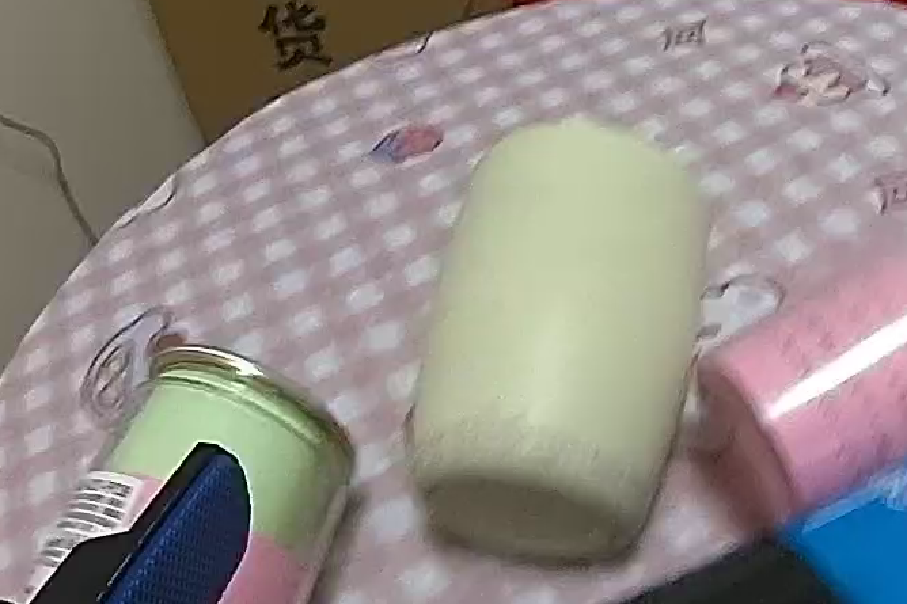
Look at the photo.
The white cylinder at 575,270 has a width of 0.065 metres.
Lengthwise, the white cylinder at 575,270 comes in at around 0.122 metres.
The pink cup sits 0.194 metres from the camera.
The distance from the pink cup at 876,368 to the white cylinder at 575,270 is 0.079 metres.
